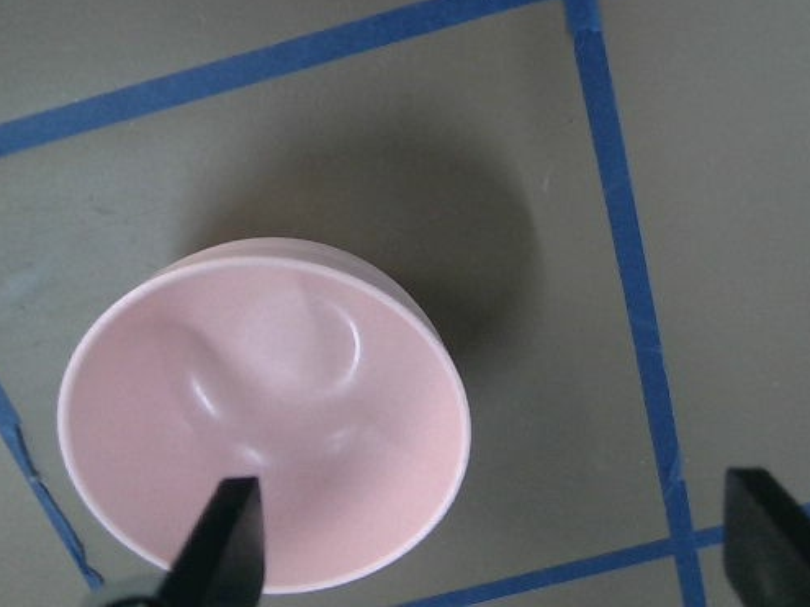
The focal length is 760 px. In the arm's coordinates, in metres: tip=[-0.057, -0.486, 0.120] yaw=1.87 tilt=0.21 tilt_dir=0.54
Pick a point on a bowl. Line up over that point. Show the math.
Bowl: at (274, 360)
Where the gripper would land: (451, 286)
Error right in the picture ≈ -0.064 m
Error up in the picture ≈ -0.026 m
Picture right, in the arm's axes = (cos(yaw), sin(yaw)) = (cos(1.87), sin(1.87)) = (-0.295, 0.956)
Picture up, in the arm's axes = (-sin(yaw), cos(yaw)) = (-0.956, -0.295)
Move = error right × picture right + error up × picture up = -0.064 × (-0.295, 0.956) + (-0.026) × (-0.956, -0.295) = (0.044, -0.054) m
New position = tip + move = (-0.057, -0.486) + (0.044, -0.054) = (-0.013, -0.540) m
Distance to move = √(0.044² + (-0.054)²) = 0.070 m
Lined up before the move (within 0.02 m)? 0.070 ≥ 0.02, so no
